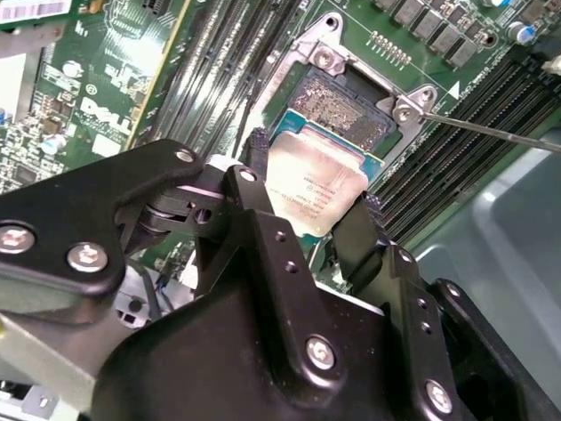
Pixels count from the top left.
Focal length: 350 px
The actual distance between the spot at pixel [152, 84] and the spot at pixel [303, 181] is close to 7.1 cm.
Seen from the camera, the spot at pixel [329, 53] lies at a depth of 15.1 cm.
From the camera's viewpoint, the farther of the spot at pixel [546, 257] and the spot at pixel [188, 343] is the spot at pixel [546, 257].
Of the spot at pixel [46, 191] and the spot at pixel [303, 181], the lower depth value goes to the spot at pixel [46, 191].
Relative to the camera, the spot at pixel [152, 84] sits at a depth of 13.7 cm.
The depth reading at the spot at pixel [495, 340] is 9.6 cm.
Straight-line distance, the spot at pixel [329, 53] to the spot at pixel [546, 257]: 12.7 cm.
